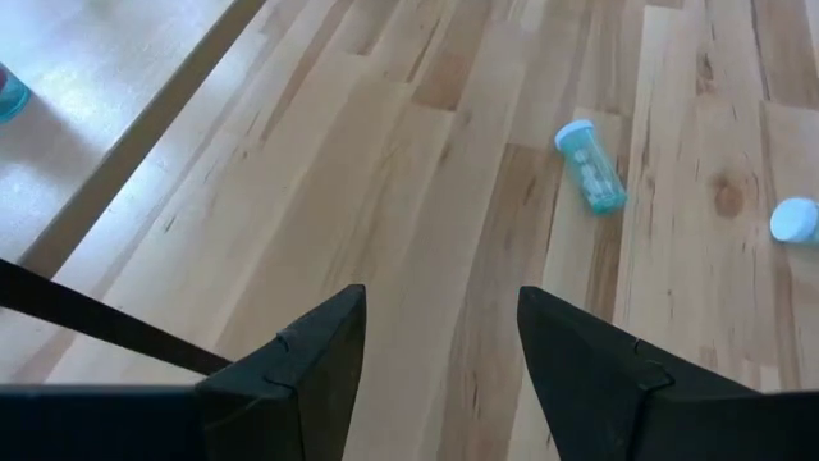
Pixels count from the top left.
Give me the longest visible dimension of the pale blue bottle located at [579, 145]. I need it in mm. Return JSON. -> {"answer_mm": 65}
